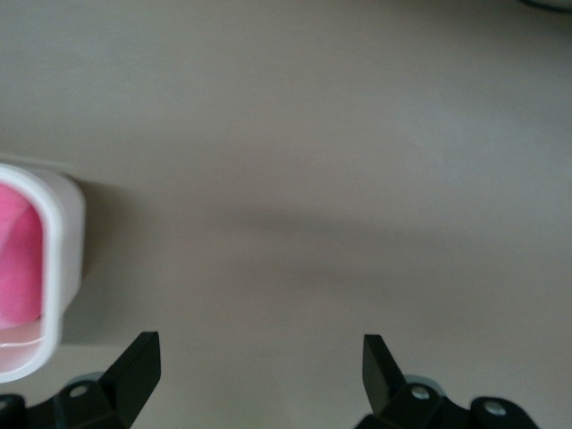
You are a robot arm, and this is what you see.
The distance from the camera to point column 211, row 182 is 508 millimeters.
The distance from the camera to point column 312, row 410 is 636 millimeters.
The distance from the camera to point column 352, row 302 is 599 millimeters.
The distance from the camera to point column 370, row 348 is 147 millimeters.
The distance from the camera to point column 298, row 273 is 566 millimeters.
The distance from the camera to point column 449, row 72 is 536 millimeters.
